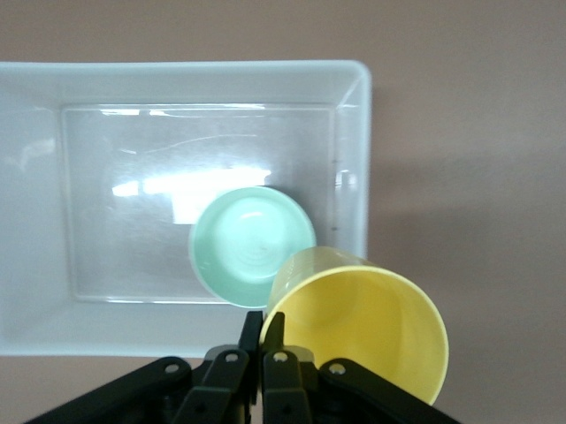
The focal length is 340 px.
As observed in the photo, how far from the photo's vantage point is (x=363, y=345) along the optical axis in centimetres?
19.3

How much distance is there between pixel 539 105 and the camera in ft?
1.166

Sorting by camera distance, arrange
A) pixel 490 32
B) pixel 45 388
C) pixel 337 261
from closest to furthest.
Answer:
pixel 337 261
pixel 490 32
pixel 45 388

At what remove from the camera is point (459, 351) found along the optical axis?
1.264ft

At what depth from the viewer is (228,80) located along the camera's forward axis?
0.970ft

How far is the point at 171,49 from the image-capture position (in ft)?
1.164

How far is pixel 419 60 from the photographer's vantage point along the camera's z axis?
1.157 feet

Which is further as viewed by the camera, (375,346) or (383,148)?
(383,148)

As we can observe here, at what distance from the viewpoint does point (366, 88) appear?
10.21 inches

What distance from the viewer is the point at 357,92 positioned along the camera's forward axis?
276mm

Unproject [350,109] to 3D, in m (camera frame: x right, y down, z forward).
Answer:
(0.058, -0.095, 0.305)

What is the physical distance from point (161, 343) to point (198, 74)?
233mm

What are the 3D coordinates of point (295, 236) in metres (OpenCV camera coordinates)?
(0.011, 0.022, 0.374)

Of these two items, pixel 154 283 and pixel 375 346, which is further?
pixel 154 283

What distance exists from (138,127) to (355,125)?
22.8 centimetres

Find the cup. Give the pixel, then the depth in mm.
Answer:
[362,331], 199 mm

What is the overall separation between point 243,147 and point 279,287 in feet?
0.746

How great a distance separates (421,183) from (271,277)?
19.2 cm

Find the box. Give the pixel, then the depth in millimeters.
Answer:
(354, 106), 292 millimeters

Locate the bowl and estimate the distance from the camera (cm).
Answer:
[248,243], 37.6 cm
